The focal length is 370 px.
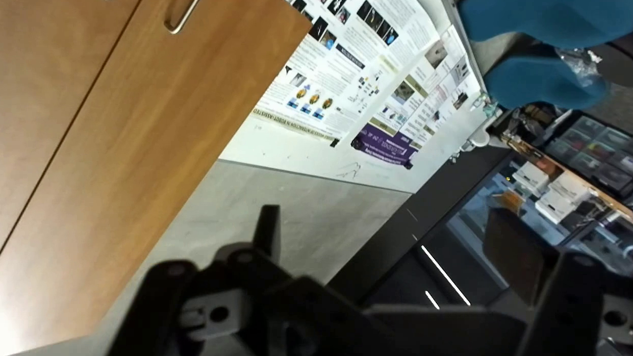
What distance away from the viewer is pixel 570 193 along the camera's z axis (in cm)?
387.3

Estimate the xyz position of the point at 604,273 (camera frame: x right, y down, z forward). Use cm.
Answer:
(8.5, 2.8, 11.1)

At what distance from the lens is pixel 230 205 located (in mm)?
1939

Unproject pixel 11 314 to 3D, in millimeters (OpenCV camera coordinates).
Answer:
(-630, 283, 772)

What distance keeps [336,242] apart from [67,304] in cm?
249.2

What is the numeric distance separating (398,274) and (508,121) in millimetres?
1921

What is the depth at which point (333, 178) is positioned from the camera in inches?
92.66

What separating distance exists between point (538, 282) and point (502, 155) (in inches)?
166.57

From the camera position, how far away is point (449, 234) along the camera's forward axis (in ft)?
13.183

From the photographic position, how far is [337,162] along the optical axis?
2.209m

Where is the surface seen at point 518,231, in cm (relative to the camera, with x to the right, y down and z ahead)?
(7.3, 1.9, 13.6)

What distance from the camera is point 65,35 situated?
49.2 centimetres

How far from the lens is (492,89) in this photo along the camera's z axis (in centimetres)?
276.5

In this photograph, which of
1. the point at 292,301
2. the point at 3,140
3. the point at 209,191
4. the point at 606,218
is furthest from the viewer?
the point at 606,218

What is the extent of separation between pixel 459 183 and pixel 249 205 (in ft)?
8.931

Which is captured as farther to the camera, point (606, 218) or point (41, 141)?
point (606, 218)

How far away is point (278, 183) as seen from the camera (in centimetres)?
204.1

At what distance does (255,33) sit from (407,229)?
12.050 ft

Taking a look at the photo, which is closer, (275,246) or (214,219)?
(275,246)

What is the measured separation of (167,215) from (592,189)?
165.57 inches

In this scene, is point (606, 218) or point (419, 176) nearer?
point (419, 176)

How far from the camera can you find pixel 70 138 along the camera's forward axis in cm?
59.2

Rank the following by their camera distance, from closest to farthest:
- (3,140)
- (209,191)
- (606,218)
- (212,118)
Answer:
(3,140)
(212,118)
(209,191)
(606,218)
